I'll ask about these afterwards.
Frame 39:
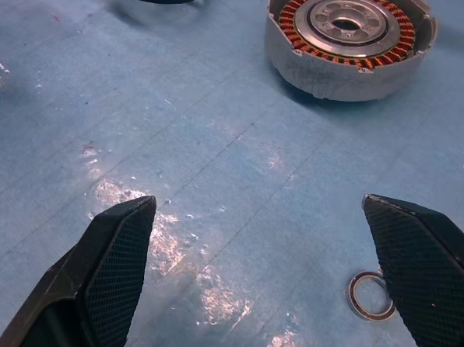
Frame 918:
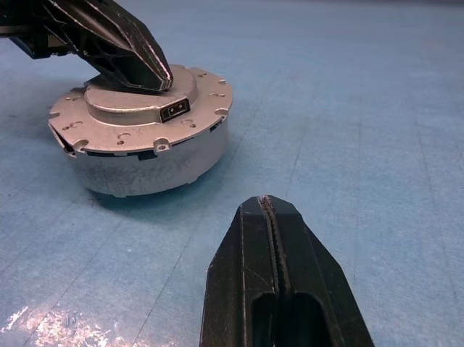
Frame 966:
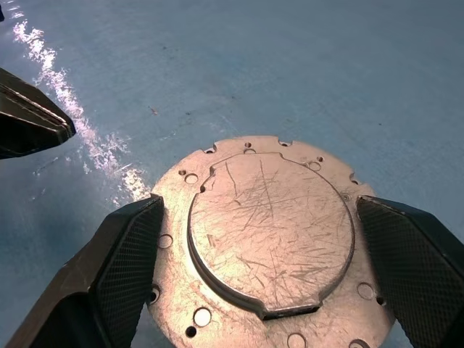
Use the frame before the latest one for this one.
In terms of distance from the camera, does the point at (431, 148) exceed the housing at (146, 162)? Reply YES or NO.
YES
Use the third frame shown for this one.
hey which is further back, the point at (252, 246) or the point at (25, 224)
the point at (25, 224)
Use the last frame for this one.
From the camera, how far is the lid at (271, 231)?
0.092 m
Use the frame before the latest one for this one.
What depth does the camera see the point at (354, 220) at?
0.143 m
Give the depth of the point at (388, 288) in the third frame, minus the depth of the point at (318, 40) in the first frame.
-0.115 m
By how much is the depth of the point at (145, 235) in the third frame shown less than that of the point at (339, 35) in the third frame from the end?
0.113 m
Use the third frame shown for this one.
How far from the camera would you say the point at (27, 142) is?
0.106 m
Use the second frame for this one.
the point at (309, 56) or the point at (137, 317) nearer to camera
the point at (137, 317)
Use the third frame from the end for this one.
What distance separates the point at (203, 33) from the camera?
0.242 m
